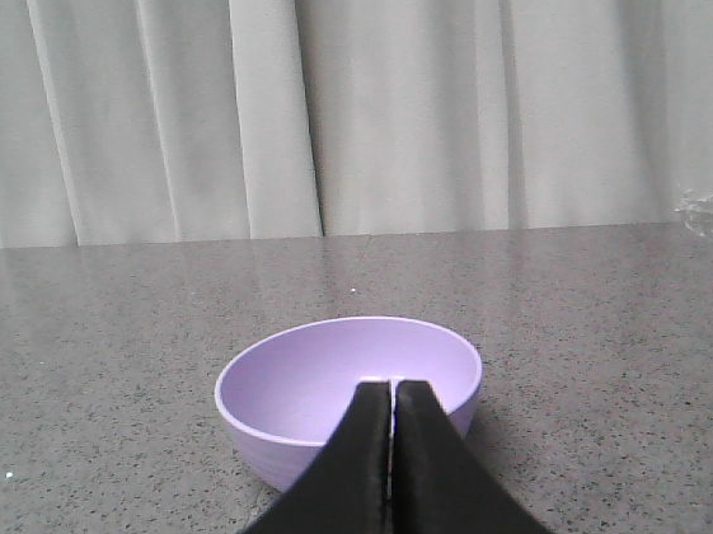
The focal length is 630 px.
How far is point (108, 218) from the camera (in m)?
0.818
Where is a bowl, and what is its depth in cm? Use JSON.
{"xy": [284, 394], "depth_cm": 35.3}
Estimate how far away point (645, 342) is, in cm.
45.4
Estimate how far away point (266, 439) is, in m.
0.260
